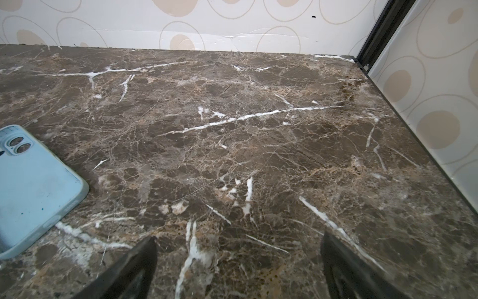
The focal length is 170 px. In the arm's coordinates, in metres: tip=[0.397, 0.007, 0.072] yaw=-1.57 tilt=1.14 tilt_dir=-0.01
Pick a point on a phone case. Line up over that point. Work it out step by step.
Phone case: pixel (42, 189)
Spot straight below the gripper: (235, 259)
Gap right in the image: about -0.196 m
Gap up in the image: about 0.057 m
Image right, in the arm's axes = (cos(yaw), sin(yaw)) = (cos(-1.57), sin(-1.57)) = (0.001, -1.000)
Image up, in the arm's axes = (-sin(yaw), cos(yaw)) = (1.000, 0.001)
Move = gap right * image right + gap up * image up = -0.196 * (0.001, -1.000) + 0.057 * (1.000, 0.001) = (0.057, 0.196) m
New position = tip + move = (0.397, 0.007) + (0.057, 0.196) = (0.454, 0.203) m
Length of the move = sqrt(0.057^2 + 0.196^2) = 0.204 m
Already lined up (within 0.02 m)? 0.204 >= 0.02, so no
